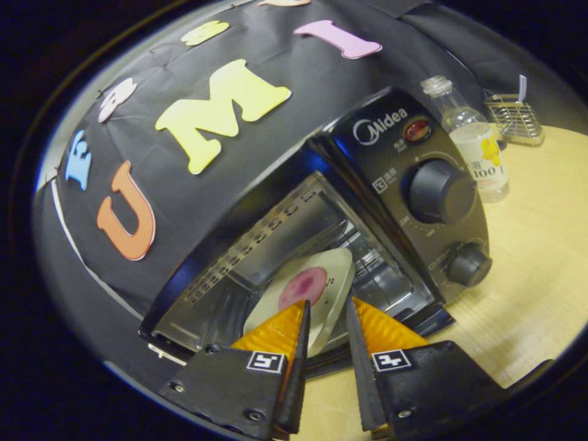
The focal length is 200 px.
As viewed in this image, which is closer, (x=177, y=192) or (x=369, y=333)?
(x=369, y=333)

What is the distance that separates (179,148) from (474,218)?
1.895 ft

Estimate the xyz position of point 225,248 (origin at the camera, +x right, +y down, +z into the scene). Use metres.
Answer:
(-0.041, 0.019, 0.110)

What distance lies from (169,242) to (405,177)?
58.0cm

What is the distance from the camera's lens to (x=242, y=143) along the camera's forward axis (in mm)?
430

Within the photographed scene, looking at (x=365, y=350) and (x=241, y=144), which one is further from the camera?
(x=241, y=144)

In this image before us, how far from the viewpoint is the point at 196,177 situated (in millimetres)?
449

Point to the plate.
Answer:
(324, 278)

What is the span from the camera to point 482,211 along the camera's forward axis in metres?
0.08

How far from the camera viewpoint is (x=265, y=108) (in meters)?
0.40

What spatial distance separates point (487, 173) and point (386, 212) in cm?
19.5

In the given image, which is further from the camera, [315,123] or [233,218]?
[315,123]

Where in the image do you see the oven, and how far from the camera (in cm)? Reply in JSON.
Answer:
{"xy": [361, 201], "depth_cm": 8.5}

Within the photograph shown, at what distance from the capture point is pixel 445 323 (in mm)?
103

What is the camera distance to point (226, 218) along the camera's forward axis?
101 mm

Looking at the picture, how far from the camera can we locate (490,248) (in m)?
0.12

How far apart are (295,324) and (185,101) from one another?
584 mm

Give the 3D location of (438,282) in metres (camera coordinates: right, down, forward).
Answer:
(0.097, 0.048, 0.100)

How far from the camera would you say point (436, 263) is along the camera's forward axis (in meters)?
0.09
